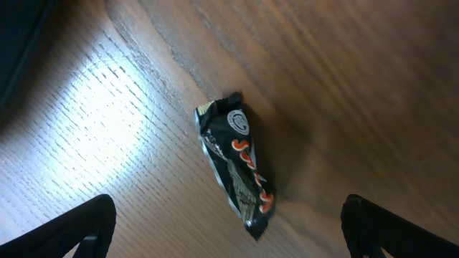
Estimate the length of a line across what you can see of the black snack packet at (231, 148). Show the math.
True size: about 8.6 cm
Endpoints: (214, 101), (261, 233)
Size in the image = sqrt((261 - 214)^2 + (233 - 101)^2) = 140 px
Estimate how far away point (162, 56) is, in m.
0.14
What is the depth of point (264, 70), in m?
0.14
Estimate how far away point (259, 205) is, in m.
0.14
